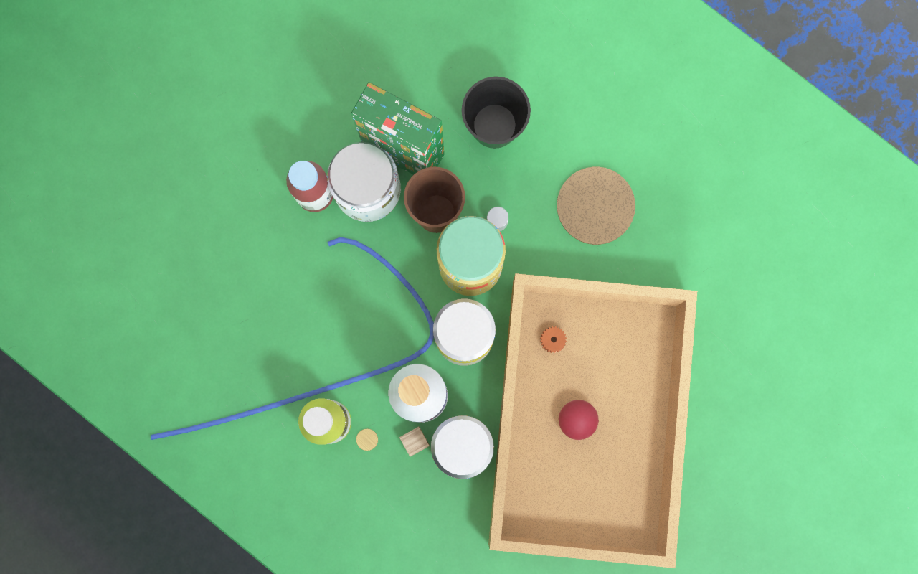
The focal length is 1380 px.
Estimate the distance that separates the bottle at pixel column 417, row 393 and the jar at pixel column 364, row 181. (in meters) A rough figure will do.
0.3
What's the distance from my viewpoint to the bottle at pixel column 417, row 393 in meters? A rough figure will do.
1.3
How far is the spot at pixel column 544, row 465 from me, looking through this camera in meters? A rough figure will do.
1.6
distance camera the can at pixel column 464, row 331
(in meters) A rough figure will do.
1.5
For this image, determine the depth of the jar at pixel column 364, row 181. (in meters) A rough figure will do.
1.5
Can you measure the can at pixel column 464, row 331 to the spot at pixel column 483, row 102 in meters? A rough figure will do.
0.3
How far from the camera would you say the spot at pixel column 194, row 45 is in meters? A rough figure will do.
1.6
